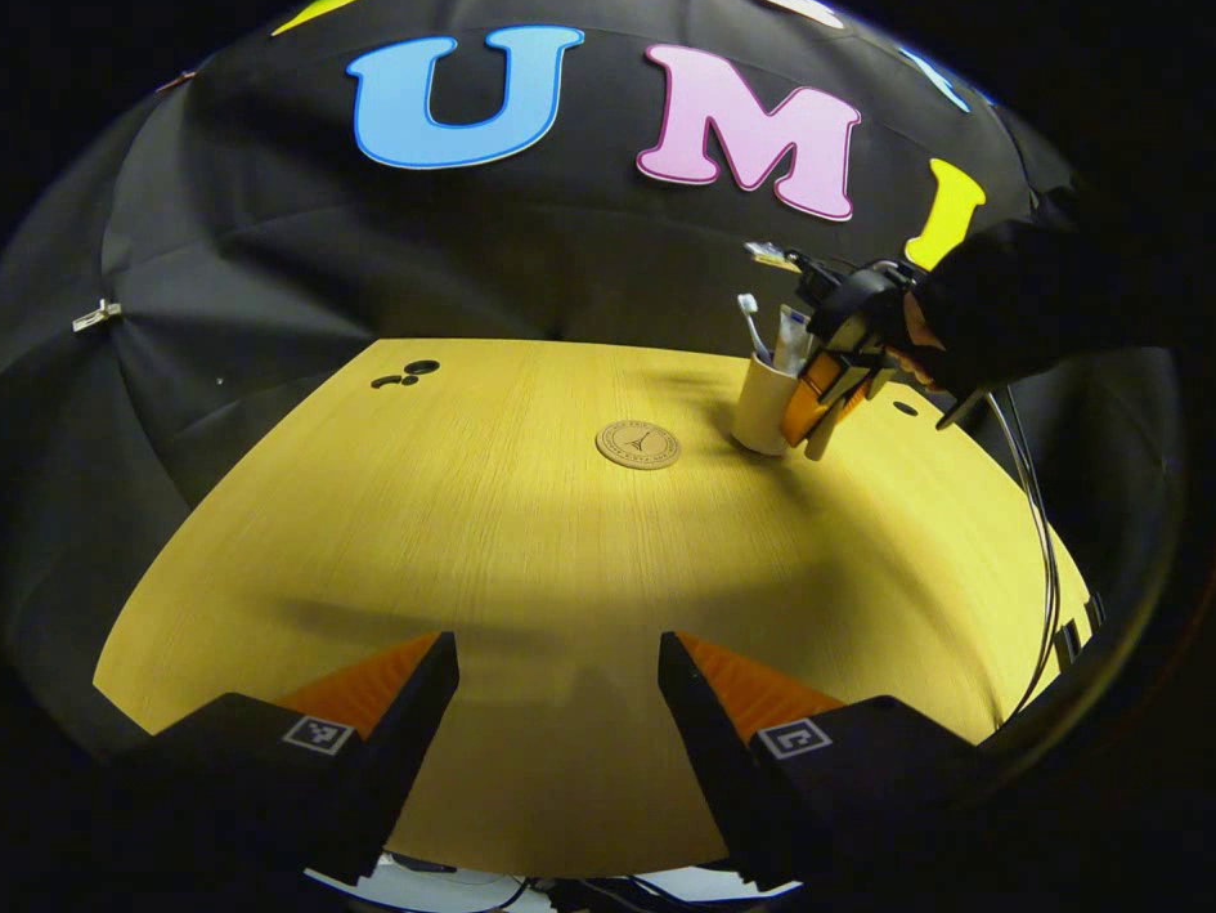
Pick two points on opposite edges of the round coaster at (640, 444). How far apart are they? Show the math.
Actual size ~ 8.9 cm
Edge pixels: (596, 444), (680, 444)
Size in the image = 680 - 596 = 84 px
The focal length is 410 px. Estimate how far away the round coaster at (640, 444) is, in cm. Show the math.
Distance = focal length * actual size / size in the image = 410 * 8.9 / 84 = 43.4 cm
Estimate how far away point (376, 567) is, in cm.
26.8
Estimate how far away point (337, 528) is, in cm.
29.5
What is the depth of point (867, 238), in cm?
45.6
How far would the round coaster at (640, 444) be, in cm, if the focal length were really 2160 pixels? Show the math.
Distance = focal length * actual size / size in the image = 2160 * 8.9 / 84 = 228.9 cm
